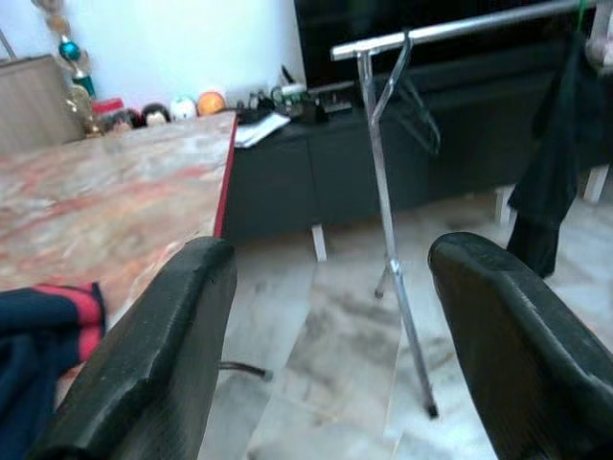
Out of the point at (x=226, y=152) and the point at (x=301, y=107), which is closer in?
Answer:
The point at (x=226, y=152)
What's the camera depth reading for the point at (x=146, y=202)? I need it in inches.
Answer:
19.8 inches
Estimate the camera's range to the point at (x=107, y=112). I need it in inches.
Answer:
48.0 inches
Give me the direct distance from the point at (x=177, y=145) to the point at (x=303, y=404). I need it in inches.
Answer:
28.1 inches
I'd like the distance from the camera to the point at (x=192, y=303). I need it in inches.
Answer:
2.7 inches
Compute the depth of the point at (x=177, y=145) in camera coordinates. I need it in inches.
Answer:
27.9 inches
From where this photo was taken, how far away is the point at (x=303, y=404)? I need it in inches.
Answer:
39.3 inches
How far is the point at (x=192, y=303) to the point at (x=107, y=112)? I need it in inches.
Answer:
53.6 inches
